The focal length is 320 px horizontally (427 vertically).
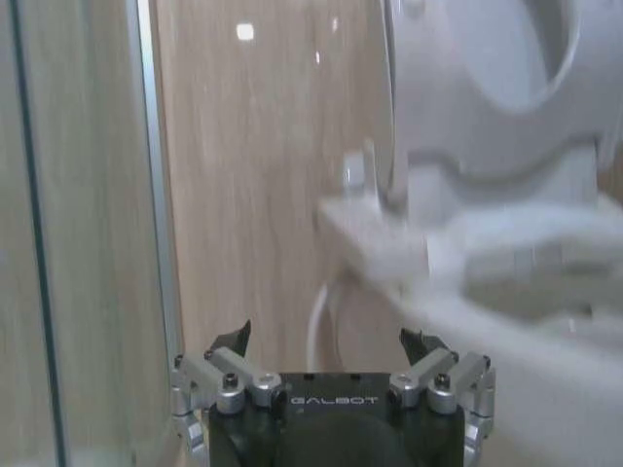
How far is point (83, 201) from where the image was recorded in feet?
1.870

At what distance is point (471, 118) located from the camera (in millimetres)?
456

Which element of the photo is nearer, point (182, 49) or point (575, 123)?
point (575, 123)

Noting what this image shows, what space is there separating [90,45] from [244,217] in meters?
0.382

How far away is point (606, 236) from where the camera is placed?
0.467 m

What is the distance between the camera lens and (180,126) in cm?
70.8

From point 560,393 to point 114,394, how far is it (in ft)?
2.266

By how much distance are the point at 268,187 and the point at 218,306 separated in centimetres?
23.9

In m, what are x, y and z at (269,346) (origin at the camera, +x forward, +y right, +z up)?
(0.749, -0.114, -0.197)

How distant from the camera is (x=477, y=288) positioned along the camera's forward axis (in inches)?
17.60

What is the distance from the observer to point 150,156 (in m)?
0.643

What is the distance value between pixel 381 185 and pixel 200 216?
0.430 metres

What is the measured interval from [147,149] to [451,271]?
1.962 feet

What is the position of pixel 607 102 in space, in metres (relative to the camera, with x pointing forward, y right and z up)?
(0.482, 0.447, 0.154)

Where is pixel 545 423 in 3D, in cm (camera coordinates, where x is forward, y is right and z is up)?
(24.2, 17.7, -10.9)

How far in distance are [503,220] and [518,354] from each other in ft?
0.887

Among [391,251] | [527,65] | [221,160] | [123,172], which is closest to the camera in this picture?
[391,251]

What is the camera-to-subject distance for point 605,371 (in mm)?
219

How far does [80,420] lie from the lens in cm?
54.9

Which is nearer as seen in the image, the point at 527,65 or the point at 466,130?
the point at 466,130

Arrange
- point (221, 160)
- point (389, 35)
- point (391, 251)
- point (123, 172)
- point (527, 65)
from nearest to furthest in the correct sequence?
point (391, 251) < point (389, 35) < point (527, 65) < point (123, 172) < point (221, 160)

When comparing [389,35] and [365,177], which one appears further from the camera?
[365,177]

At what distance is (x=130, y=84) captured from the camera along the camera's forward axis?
24.90 inches
